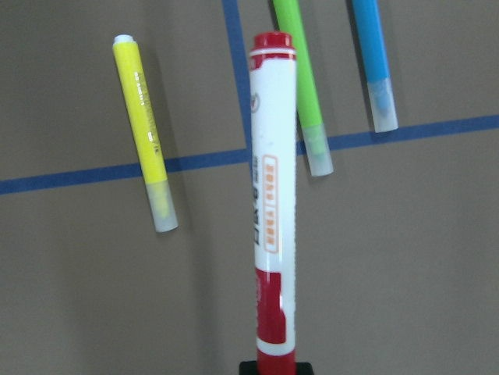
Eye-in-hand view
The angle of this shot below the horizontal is 80 degrees.
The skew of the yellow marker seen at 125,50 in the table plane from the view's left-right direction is 80 degrees.
